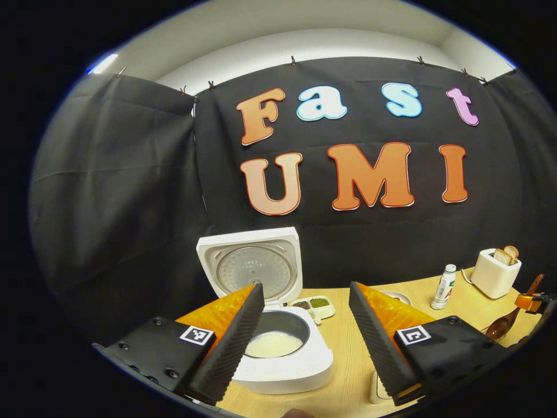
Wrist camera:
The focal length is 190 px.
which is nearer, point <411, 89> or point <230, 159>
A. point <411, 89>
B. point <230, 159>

A

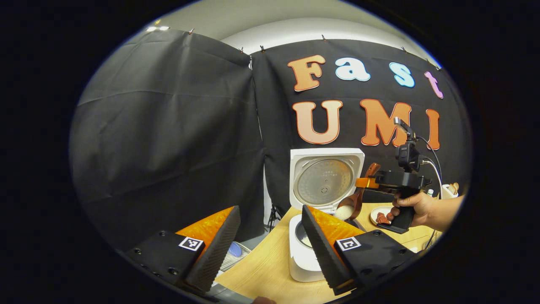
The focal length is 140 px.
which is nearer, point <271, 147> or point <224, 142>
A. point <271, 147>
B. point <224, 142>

B

